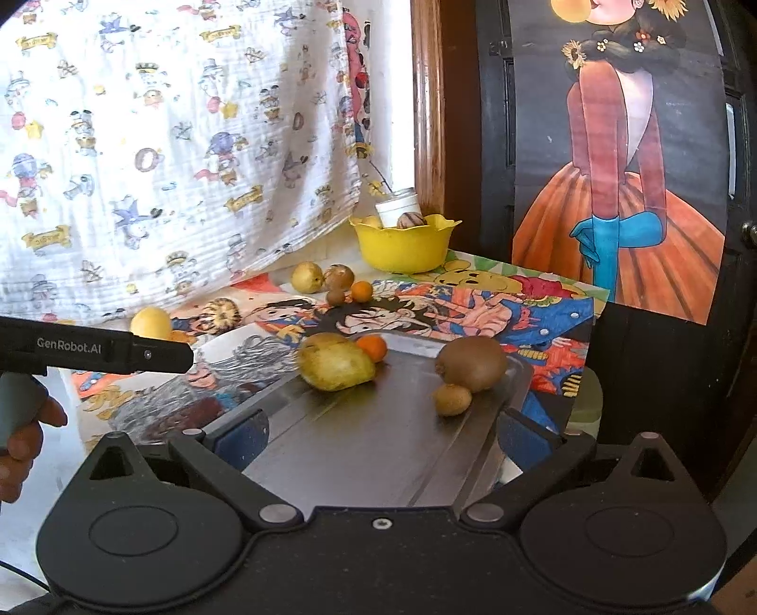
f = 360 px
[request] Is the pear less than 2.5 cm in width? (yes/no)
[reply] No
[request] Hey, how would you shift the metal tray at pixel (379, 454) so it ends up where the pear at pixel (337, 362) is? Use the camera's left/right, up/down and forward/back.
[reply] Left by 3.5 cm, up by 5.9 cm and forward by 5.3 cm
